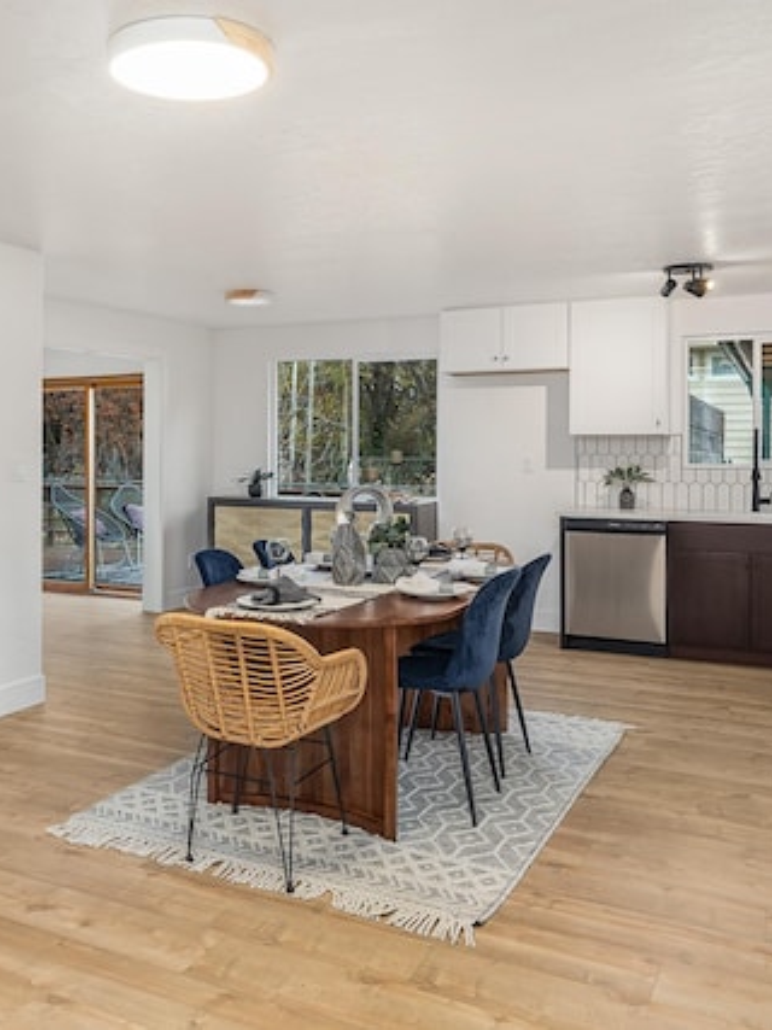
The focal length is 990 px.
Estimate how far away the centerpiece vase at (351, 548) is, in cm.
389.3
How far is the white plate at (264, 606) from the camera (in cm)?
339.6
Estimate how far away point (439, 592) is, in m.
3.63
